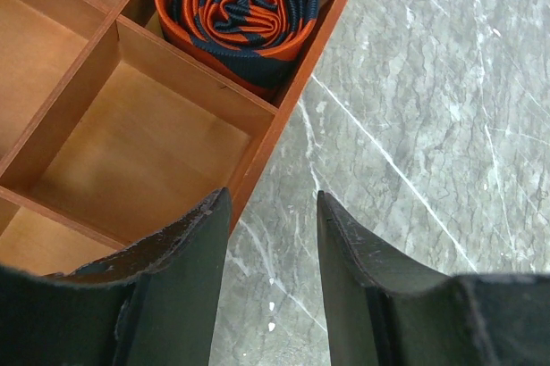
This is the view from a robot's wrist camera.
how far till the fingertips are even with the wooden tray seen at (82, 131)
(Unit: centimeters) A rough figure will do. ~5cm
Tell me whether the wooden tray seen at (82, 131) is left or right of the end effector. Left
